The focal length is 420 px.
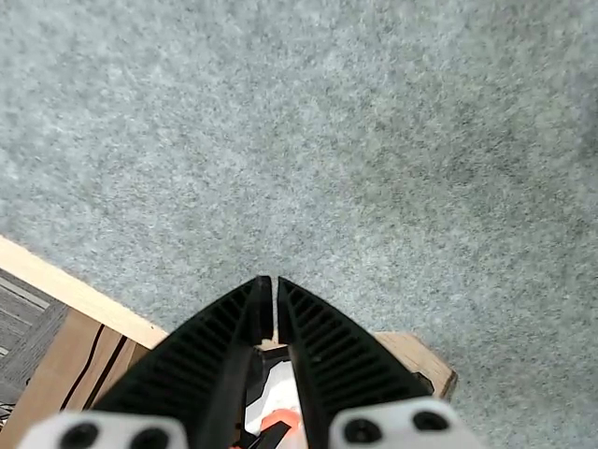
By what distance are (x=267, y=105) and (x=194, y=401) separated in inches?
4.61

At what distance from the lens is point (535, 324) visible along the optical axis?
0.24 meters

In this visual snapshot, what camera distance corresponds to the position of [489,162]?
0.601ft

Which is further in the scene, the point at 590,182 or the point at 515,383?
the point at 515,383

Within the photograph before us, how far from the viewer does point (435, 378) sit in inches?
10.10

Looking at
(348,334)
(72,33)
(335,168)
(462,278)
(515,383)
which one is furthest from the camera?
(515,383)

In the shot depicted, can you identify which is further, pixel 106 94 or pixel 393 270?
pixel 393 270

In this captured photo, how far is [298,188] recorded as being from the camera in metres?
0.19

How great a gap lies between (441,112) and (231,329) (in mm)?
121

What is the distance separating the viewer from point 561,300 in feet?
0.74

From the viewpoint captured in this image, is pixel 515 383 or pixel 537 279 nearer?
pixel 537 279

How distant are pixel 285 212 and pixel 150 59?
0.08 meters

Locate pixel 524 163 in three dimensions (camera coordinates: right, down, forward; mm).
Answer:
(102, -24, 184)

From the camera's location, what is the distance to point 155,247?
200 mm

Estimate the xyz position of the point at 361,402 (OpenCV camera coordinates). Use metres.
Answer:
(0.014, 0.035, 0.081)

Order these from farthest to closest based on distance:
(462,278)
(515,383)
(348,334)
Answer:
(515,383), (462,278), (348,334)

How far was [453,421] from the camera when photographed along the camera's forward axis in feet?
0.24

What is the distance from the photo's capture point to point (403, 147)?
0.585 ft

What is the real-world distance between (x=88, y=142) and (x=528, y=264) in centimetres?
21.1

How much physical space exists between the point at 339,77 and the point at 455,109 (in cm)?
4.9

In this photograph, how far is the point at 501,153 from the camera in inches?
7.14

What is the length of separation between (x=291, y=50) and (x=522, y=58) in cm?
8.8

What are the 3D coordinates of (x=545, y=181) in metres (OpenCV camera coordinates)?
(0.114, -0.017, 0.189)
